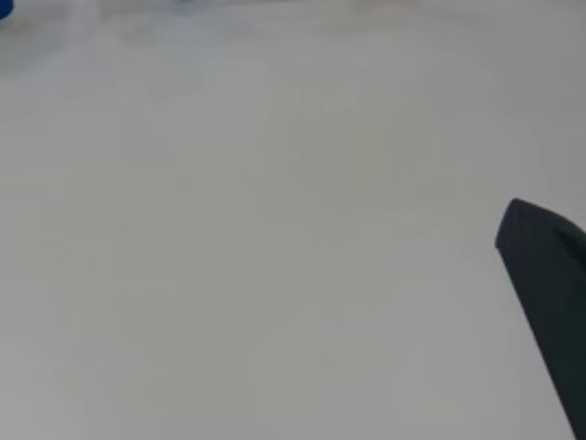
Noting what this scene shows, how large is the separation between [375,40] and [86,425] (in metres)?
0.336

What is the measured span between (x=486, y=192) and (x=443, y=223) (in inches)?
1.36

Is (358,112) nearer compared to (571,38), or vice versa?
(358,112)

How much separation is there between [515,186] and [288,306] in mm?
142

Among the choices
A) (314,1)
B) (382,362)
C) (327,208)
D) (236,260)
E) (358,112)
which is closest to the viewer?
(382,362)

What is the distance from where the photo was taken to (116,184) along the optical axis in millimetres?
358

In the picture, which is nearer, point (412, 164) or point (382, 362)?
point (382, 362)

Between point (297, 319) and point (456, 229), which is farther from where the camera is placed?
point (456, 229)

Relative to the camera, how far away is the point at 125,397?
260 mm

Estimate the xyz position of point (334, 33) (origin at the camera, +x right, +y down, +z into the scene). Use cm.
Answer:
(2.5, -12.6, 49.4)

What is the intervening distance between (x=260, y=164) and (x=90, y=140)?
0.321 ft

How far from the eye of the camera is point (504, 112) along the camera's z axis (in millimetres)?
426

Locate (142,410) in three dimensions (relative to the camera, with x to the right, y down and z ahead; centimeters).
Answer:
(-5.6, 7.2, 25.6)

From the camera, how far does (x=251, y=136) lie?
0.397 metres

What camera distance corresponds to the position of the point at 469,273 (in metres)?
0.323

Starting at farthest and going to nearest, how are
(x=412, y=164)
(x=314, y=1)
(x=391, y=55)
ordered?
(x=314, y=1) > (x=391, y=55) > (x=412, y=164)

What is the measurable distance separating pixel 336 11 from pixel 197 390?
0.340 metres

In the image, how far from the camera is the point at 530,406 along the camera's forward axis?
0.272 meters

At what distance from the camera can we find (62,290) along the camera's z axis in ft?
0.982

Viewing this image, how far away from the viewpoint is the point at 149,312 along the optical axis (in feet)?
0.961

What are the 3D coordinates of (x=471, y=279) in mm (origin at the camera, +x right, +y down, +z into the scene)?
(75, 26, 321)

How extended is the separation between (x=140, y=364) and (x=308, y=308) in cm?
7.5

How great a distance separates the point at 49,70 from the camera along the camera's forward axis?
1.466ft
